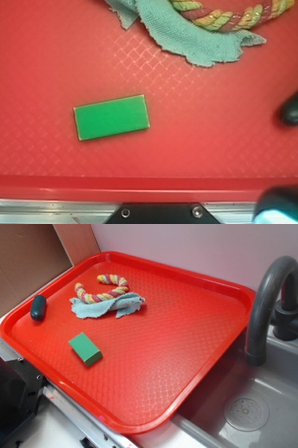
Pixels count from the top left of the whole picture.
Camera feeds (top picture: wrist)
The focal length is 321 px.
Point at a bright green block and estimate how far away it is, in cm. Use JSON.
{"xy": [111, 117], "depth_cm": 27.9}
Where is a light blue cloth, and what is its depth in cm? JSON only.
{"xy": [161, 13], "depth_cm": 28.3}
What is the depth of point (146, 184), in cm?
27.8
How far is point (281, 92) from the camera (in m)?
0.298
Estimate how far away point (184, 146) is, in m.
0.290
